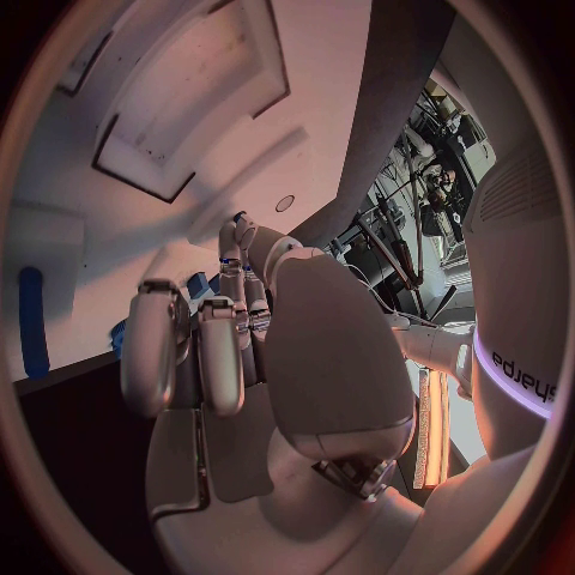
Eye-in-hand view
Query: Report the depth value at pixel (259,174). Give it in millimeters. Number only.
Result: 101
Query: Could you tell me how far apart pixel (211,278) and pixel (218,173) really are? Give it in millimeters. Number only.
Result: 137
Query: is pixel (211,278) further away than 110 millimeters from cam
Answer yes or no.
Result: Yes.
